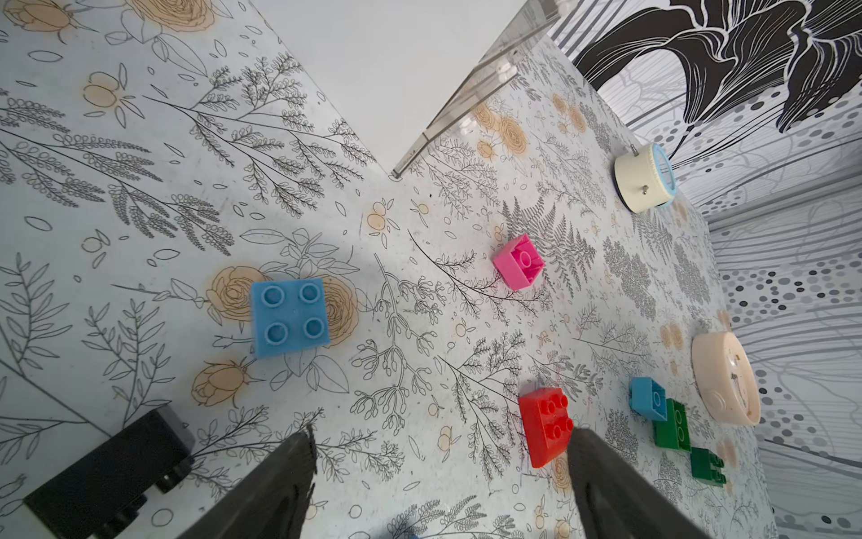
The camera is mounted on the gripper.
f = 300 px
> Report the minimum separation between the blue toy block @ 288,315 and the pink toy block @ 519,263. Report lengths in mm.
~143 millimetres
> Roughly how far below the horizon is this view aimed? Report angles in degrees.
~53°
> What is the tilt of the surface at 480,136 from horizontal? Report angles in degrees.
~0°
